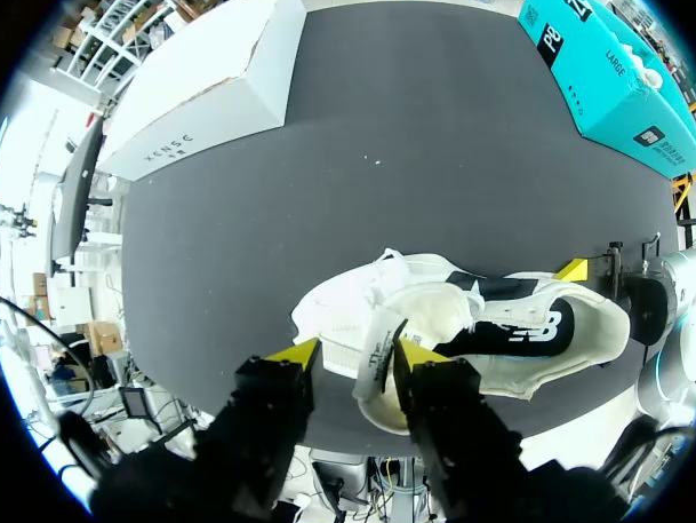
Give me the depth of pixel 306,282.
Close to 9.6 inches.

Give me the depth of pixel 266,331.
Close to 10.0 inches.

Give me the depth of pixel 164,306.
Close to 11.6 inches.

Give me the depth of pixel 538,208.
Close to 7.7 inches.

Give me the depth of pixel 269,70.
Close to 7.8 inches.

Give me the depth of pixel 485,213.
Close to 8.3 inches.

